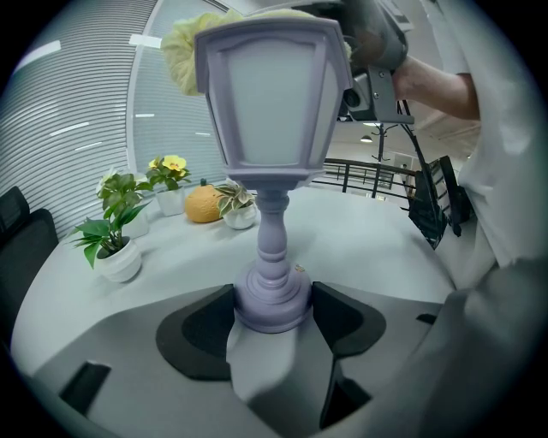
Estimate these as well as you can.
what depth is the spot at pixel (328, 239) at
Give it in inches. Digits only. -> 7.9
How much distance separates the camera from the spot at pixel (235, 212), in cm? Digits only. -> 20.4
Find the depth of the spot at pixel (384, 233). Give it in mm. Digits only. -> 207
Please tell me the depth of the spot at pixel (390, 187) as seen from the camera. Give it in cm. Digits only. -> 236.0
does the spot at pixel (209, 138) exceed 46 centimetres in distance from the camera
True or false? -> True.
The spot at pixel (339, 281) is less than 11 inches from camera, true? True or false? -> True.
